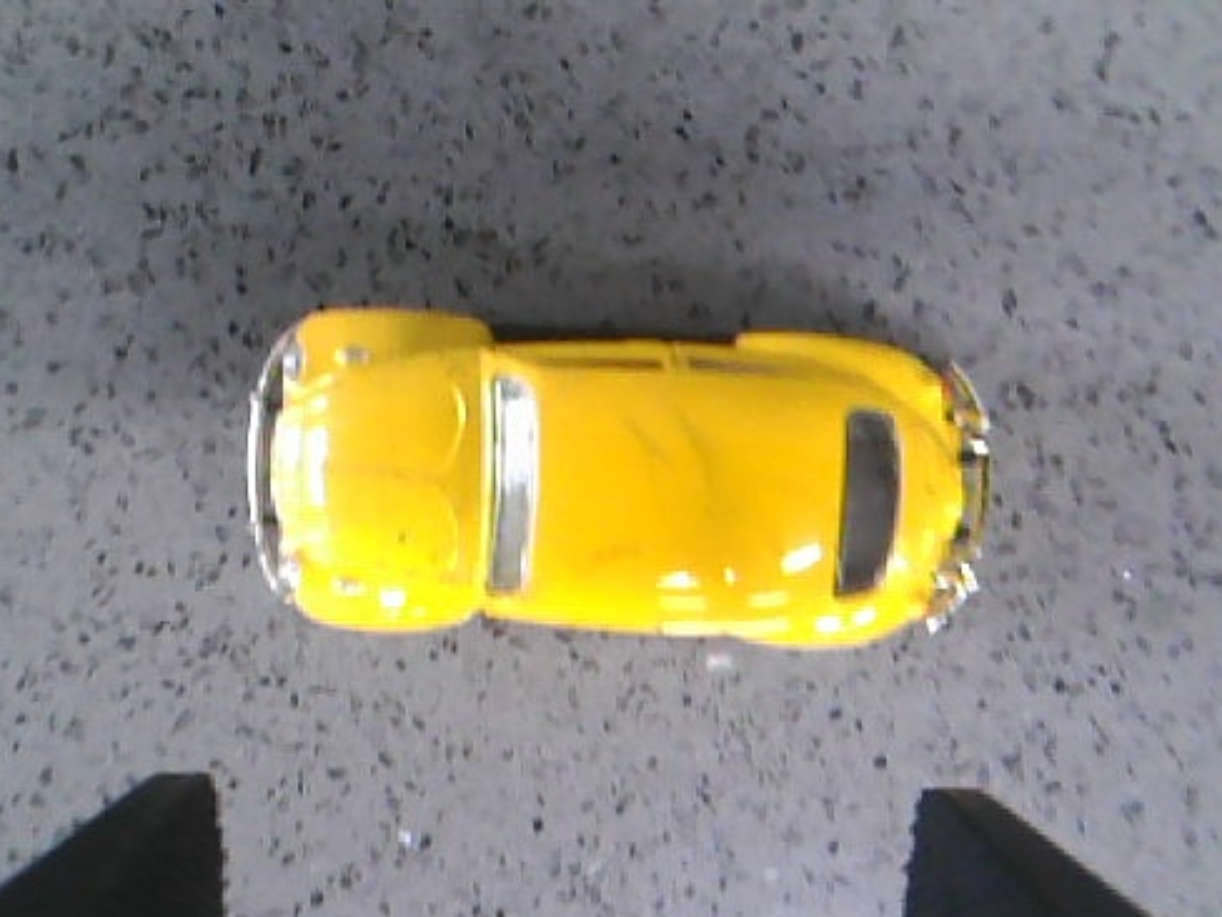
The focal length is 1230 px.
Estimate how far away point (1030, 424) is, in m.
0.201
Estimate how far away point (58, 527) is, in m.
0.201
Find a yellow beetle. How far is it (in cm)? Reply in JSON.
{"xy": [762, 487], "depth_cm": 16.5}
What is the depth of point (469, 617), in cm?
18.5
